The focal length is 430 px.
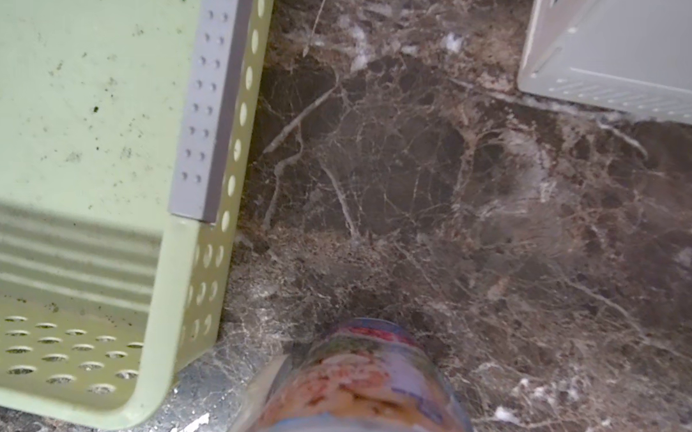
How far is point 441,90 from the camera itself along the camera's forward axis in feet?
0.694

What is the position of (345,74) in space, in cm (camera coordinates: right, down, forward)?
(-0.1, -6.1, 21.5)

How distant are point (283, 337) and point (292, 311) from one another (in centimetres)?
1.3

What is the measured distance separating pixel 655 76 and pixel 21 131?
286 millimetres

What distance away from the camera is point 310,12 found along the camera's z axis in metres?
0.218

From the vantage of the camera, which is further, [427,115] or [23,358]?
[427,115]

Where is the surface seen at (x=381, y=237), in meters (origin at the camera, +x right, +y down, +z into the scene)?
(0.016, 0.011, 0.207)

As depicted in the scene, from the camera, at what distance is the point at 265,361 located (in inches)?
8.05

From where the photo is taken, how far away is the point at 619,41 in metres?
0.158

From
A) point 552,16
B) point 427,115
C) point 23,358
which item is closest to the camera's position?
point 23,358

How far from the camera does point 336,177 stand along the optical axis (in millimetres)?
211

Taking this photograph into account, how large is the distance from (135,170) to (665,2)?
21.6 cm

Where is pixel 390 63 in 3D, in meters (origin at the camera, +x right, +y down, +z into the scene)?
(0.021, -0.065, 0.214)

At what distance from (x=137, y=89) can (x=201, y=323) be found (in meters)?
0.118

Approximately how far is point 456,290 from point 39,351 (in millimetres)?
178

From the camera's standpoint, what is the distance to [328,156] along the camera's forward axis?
21.2cm

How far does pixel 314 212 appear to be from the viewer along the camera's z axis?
210mm

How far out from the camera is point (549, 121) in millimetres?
208

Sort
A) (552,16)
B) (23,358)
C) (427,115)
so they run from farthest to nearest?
1. (427,115)
2. (552,16)
3. (23,358)

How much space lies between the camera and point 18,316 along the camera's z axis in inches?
7.67

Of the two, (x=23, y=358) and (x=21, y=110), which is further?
(x=21, y=110)

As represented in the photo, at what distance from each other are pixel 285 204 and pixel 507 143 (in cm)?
10.8
